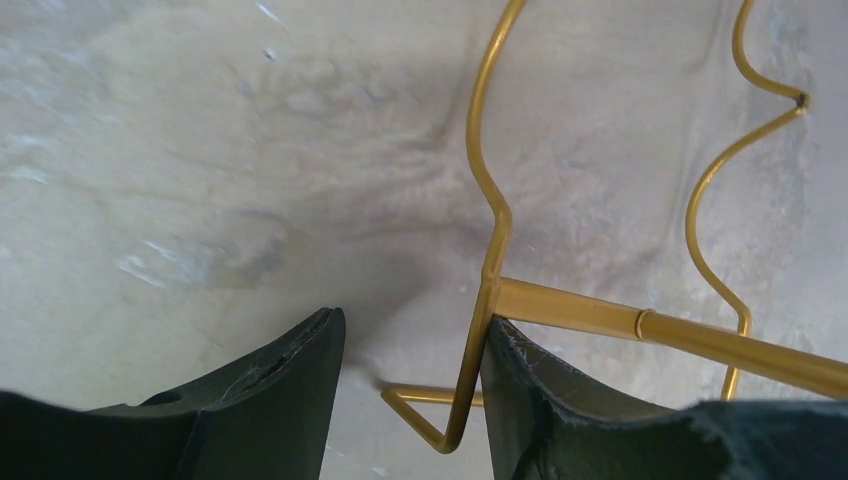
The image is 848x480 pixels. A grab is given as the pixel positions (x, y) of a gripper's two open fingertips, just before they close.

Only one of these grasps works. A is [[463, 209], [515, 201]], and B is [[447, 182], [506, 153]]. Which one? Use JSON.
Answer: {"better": "A", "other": "slips"}

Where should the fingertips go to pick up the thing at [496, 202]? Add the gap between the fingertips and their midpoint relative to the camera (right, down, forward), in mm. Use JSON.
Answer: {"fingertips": [[466, 215], [517, 195]], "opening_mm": 26, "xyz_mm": [25, -16, 176]}

